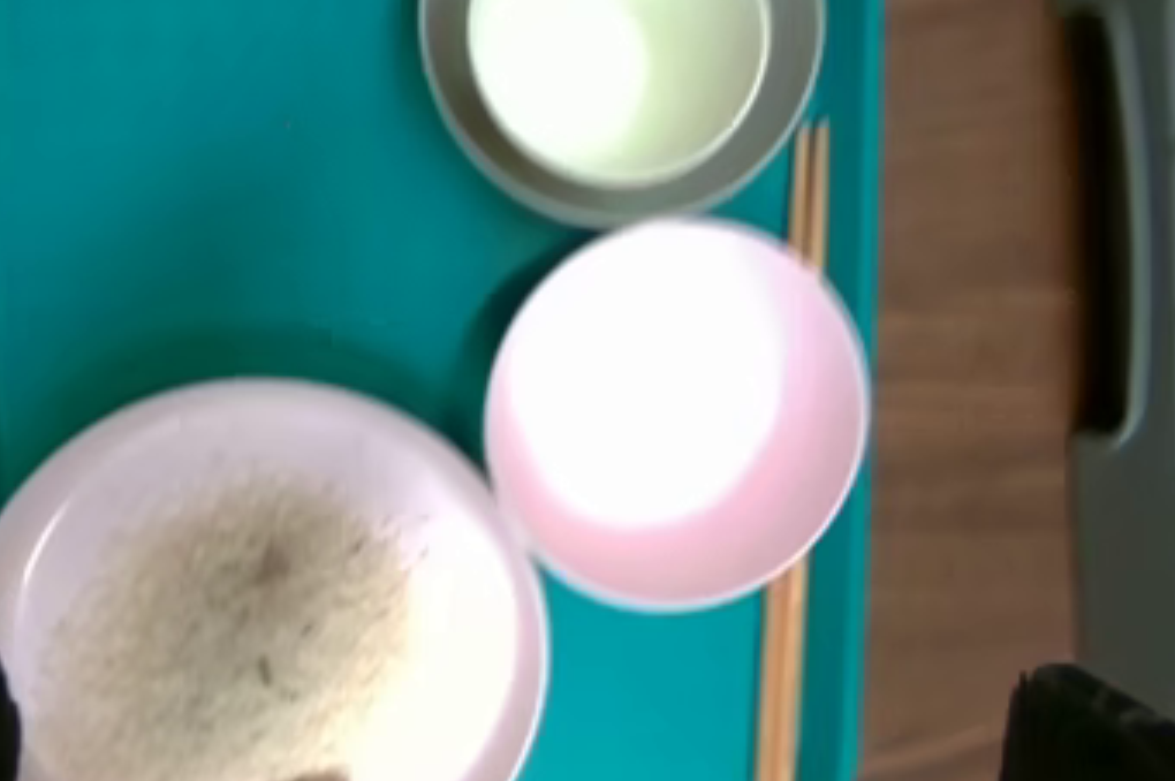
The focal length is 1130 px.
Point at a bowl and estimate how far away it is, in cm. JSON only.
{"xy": [675, 423], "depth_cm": 38.6}
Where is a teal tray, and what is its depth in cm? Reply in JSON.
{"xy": [215, 215], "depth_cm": 36.0}
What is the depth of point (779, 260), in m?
0.335
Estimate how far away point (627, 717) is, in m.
0.400
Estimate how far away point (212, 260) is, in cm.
36.1
